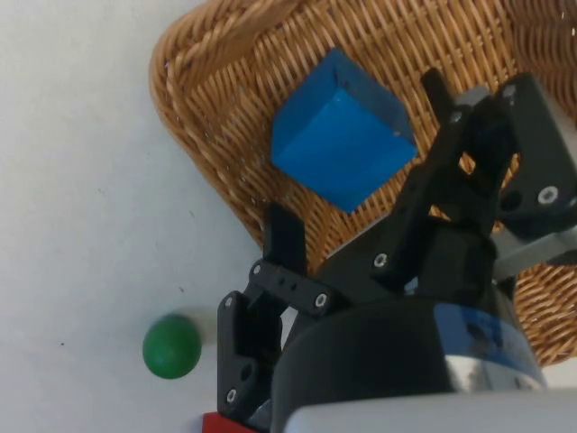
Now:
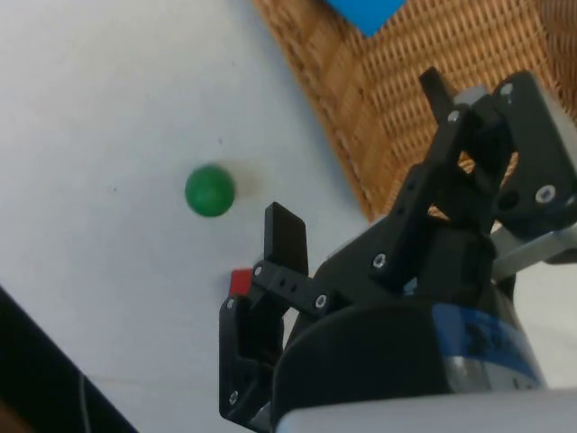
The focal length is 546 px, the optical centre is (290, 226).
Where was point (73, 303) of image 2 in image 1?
out of view
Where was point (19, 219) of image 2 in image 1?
out of view
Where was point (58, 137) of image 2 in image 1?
out of view
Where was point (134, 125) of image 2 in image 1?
[80, 280]
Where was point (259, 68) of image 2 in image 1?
[221, 216]
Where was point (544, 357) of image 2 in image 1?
out of view
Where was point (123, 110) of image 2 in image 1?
[65, 266]
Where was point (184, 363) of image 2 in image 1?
out of view
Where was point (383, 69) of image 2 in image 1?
[363, 216]
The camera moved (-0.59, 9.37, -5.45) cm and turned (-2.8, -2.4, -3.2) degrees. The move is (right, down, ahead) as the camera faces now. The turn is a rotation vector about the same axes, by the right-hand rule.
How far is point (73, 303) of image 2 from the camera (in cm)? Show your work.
Match in image 1: out of view, so can't triangulate
Depth ≈ 60.2 cm
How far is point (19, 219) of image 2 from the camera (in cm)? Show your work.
Match in image 1: out of view, so can't triangulate
Depth ≈ 52.5 cm
